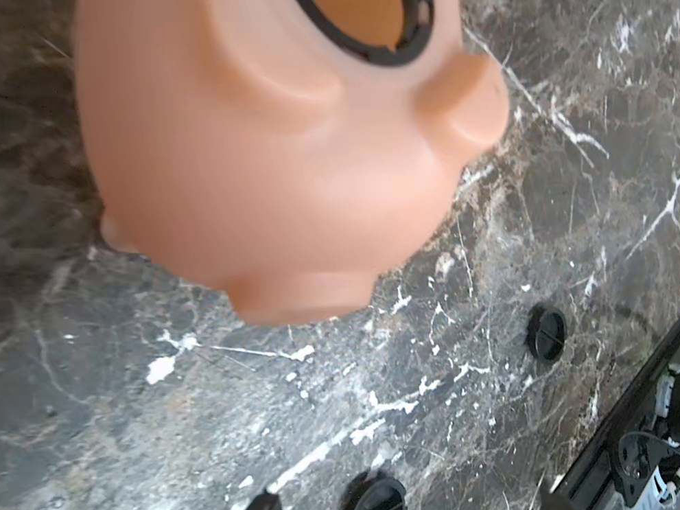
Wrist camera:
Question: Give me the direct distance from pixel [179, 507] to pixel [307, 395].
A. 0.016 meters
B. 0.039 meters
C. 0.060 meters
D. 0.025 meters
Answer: C

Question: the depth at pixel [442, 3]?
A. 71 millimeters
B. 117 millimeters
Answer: B

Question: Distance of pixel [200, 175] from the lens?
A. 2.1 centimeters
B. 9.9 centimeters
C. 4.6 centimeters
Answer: B

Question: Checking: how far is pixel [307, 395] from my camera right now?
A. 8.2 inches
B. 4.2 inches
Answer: A

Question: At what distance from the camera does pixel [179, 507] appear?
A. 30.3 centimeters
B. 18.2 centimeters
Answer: B

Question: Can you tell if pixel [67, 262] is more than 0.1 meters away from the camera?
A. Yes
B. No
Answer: A

